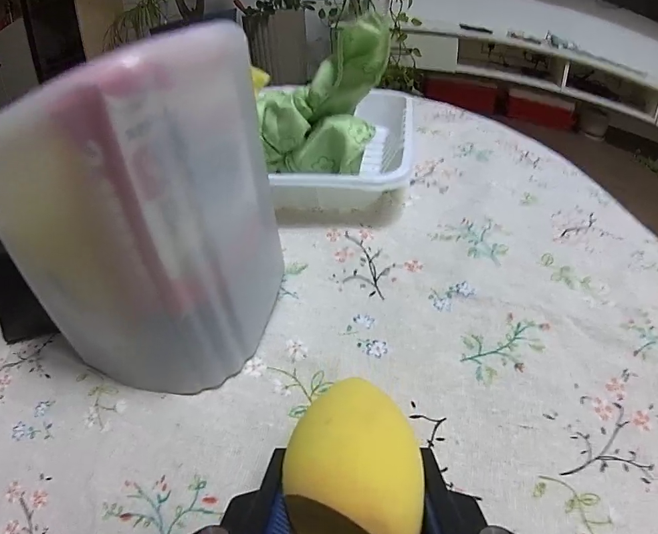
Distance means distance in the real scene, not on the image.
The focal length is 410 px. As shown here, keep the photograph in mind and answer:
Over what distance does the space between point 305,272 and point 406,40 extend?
167.8 centimetres

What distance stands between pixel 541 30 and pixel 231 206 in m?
2.101

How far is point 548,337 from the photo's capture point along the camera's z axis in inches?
6.11

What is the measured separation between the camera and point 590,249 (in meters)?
0.204

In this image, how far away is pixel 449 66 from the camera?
1.573 m

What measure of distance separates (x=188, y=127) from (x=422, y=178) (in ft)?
0.607

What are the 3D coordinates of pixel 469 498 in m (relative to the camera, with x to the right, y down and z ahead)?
(0.031, 0.050, 0.076)

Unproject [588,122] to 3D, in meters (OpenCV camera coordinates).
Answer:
(1.199, -0.768, 1.607)

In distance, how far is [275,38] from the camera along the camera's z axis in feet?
5.280

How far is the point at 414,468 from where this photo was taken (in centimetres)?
7.7

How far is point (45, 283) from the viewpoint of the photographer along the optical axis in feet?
0.419

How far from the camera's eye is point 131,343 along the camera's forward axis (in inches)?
5.34

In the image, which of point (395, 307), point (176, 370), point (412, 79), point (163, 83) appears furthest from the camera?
point (412, 79)

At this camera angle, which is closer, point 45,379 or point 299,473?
point 299,473

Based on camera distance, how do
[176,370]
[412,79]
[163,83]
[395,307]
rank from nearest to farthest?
[163,83]
[176,370]
[395,307]
[412,79]

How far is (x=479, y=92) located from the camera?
1.713m

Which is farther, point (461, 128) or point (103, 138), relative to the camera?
point (461, 128)

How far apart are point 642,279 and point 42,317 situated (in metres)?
0.329

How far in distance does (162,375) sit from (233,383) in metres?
0.028

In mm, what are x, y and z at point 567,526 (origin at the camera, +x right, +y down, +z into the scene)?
(76, 78, 94)

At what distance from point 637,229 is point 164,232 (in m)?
0.278

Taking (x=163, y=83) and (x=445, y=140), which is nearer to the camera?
(x=163, y=83)

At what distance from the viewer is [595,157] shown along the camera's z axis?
1.463m
